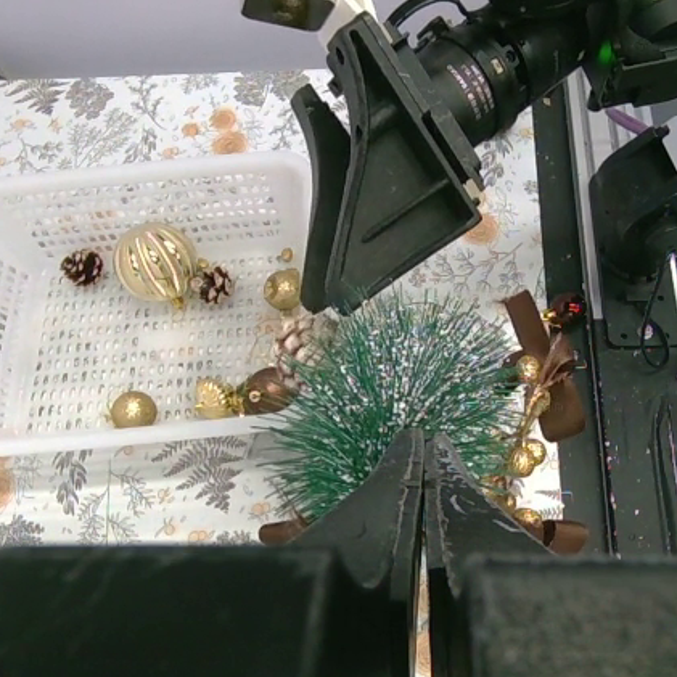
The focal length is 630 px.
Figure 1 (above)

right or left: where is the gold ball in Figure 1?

left

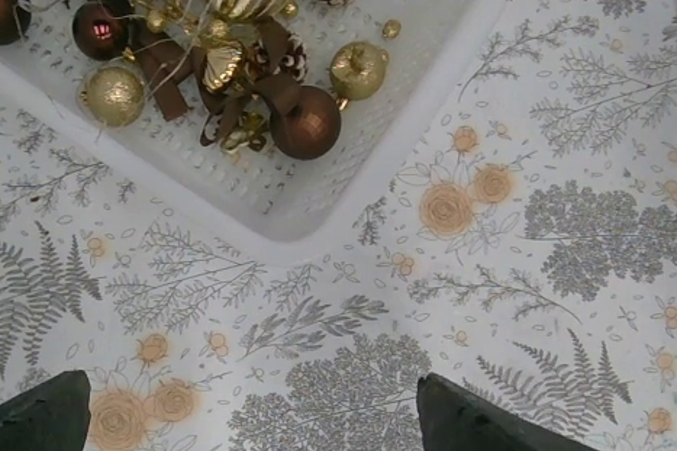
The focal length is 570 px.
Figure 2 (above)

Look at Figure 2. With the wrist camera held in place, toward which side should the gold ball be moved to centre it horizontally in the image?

right

